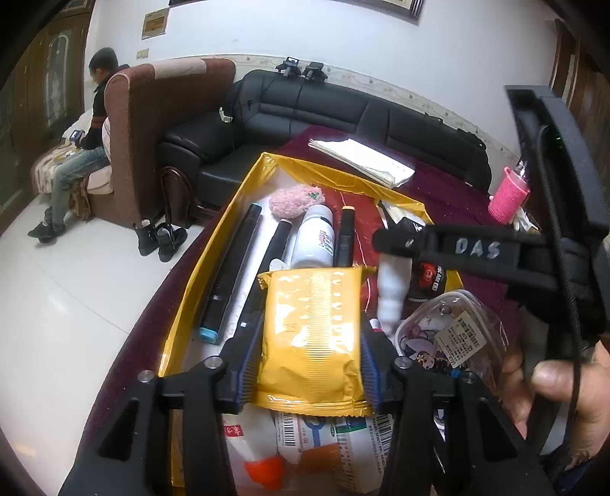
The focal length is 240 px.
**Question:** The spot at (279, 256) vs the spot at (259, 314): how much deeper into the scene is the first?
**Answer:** The spot at (279, 256) is 0.078 m farther back.

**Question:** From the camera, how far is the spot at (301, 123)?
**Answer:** Estimated at 1.214 m.

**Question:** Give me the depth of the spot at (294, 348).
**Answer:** That's 0.093 m.

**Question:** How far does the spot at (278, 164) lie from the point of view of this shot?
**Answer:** Roughly 0.256 m from the viewpoint.

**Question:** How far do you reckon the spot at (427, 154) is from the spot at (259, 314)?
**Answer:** 1.551 m or so.

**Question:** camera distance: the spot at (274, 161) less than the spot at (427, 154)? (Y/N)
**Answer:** Y

